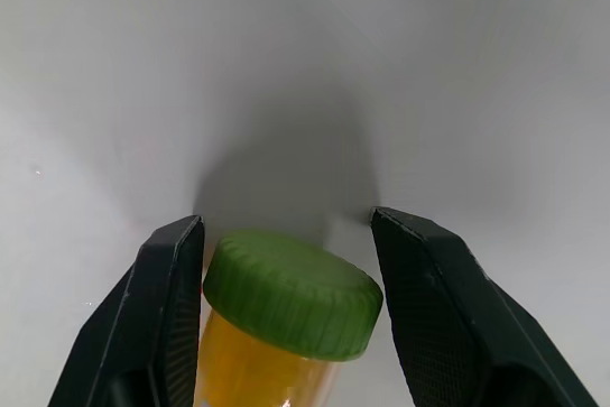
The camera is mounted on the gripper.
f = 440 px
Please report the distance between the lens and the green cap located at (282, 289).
3 in.
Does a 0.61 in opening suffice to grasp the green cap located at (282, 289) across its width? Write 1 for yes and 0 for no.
0
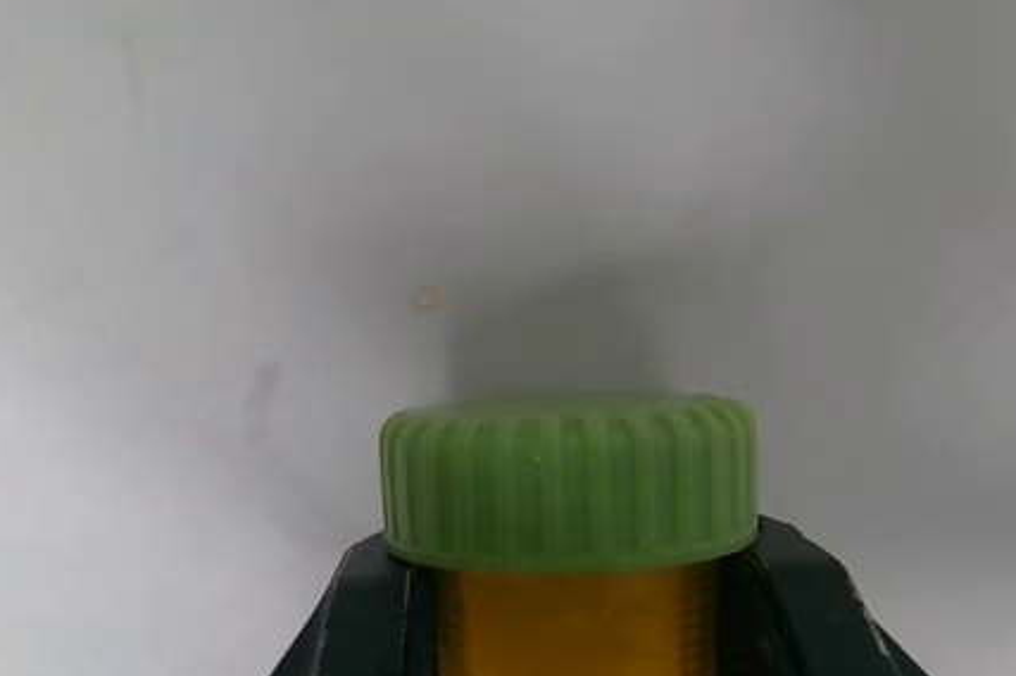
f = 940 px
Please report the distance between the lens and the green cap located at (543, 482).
3 in.
